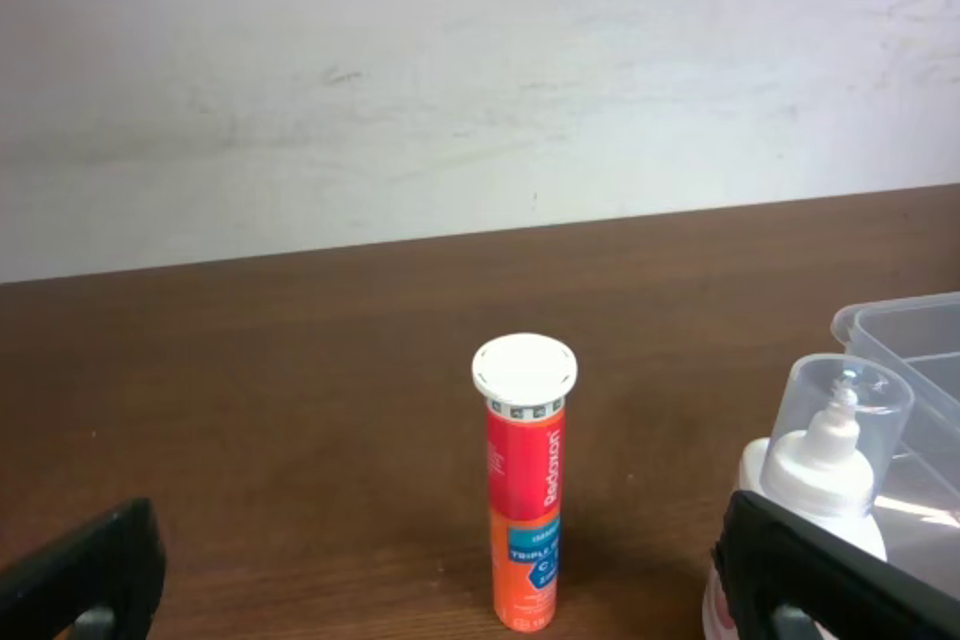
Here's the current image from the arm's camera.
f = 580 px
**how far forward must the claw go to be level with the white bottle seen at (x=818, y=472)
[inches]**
Close to 3.0 in.

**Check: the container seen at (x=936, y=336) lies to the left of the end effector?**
no

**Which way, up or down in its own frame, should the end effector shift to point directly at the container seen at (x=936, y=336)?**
In the tool frame, the vertical direction toward the container seen at (x=936, y=336) is down.

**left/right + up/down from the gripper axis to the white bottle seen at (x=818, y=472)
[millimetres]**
It's 121 mm right and 54 mm down in the gripper's frame.

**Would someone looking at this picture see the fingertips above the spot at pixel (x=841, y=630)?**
Yes.

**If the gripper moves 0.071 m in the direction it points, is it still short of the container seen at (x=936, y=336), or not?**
yes

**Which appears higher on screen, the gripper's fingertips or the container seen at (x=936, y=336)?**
The container seen at (x=936, y=336) is higher in the image.

